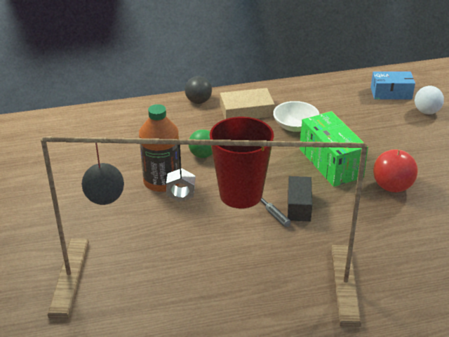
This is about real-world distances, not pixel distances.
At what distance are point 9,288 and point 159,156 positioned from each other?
0.326 m

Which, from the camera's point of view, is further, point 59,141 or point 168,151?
point 168,151

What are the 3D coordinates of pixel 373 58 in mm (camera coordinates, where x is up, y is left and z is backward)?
(524, -712, -3490)

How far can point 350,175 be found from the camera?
51.28 inches

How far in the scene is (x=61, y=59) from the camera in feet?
11.471

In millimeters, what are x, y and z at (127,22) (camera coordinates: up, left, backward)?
(757, 505, -3797)

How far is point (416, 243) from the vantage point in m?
1.187

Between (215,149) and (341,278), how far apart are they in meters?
0.303

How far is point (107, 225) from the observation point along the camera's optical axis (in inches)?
48.18

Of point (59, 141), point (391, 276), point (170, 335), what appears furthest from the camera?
point (391, 276)

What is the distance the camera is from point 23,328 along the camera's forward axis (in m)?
1.051

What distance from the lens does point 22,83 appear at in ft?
10.905

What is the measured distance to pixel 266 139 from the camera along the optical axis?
1.014m

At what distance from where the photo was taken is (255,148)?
1039mm

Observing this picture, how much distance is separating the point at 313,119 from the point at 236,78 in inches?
79.73

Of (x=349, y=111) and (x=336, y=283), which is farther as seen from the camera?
(x=349, y=111)

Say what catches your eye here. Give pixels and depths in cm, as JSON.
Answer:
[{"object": "ball", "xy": [429, 100], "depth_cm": 144.8}]

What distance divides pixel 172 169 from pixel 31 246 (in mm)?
271
